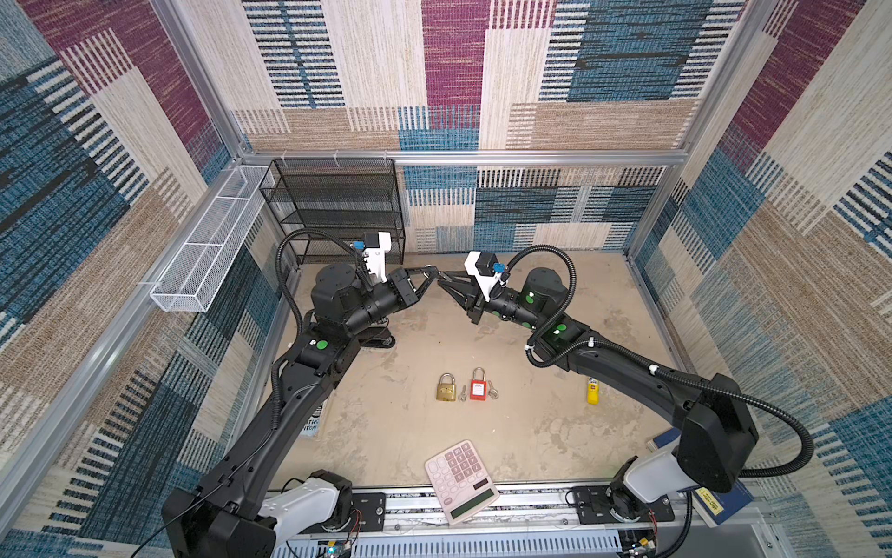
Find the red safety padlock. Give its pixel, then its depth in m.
(478, 385), 0.907 m
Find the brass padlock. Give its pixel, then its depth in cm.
(445, 391), 90.2 cm
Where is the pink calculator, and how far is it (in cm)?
(463, 487), 75.7 cm
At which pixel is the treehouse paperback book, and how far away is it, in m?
(311, 429), 0.827 m
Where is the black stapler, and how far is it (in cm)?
(388, 341), 100.1 cm
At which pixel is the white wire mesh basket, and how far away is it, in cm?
(229, 218), 85.4 cm
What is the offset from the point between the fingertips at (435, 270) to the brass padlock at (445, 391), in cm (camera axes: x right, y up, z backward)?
1.6, -29.7, -24.2
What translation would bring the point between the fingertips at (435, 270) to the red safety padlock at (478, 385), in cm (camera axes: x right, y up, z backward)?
10.0, -28.2, -24.7
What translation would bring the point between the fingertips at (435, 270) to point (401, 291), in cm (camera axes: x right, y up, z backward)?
-5.2, -4.0, 8.3
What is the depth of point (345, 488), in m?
0.661
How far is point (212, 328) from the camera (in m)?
0.837
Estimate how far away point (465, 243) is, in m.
1.245
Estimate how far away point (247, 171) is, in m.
0.951
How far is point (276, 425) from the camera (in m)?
0.437
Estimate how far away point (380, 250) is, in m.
0.609
